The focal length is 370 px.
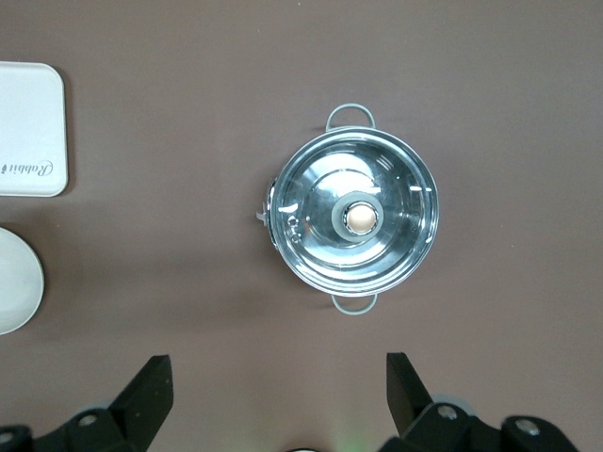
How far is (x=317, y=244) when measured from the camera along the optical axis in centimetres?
59.7

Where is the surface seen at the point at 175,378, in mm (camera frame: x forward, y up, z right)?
(679, -282, -240)

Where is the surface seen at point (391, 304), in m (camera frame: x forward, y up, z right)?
(0.673, -0.143, 0.162)

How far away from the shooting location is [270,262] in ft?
2.159

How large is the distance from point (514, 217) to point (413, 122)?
0.255 m

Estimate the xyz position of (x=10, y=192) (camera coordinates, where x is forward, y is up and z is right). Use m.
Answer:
(0.626, 0.061, -0.508)

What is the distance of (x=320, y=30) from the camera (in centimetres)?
61.2

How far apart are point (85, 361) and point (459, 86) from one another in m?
0.838

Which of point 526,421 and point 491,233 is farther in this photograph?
point 491,233

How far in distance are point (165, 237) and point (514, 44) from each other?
69.6cm

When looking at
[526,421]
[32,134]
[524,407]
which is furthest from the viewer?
[524,407]

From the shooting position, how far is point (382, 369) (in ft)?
2.259

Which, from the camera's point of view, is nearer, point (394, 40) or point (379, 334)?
point (394, 40)

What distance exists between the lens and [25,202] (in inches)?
24.94

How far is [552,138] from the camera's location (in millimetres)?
644

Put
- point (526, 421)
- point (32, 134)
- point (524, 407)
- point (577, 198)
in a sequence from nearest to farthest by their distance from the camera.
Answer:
point (526, 421)
point (32, 134)
point (577, 198)
point (524, 407)

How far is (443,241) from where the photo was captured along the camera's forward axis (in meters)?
0.661

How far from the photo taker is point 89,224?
2.104 ft

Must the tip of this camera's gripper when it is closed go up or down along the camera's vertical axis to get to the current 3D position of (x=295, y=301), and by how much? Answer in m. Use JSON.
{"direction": "down", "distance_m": 0.076}

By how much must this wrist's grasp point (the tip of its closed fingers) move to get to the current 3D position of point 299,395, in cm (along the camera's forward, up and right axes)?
(52.7, -26.1, 0.2)

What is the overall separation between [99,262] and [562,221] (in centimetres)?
84.5

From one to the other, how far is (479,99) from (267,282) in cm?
49.5

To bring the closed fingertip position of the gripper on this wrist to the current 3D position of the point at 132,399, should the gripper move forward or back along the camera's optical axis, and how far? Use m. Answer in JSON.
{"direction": "back", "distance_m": 0.049}

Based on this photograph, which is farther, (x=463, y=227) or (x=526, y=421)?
(x=463, y=227)

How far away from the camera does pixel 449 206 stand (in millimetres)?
654

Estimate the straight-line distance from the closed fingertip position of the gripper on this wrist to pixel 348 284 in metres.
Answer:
0.392

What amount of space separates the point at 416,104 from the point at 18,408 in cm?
91.6
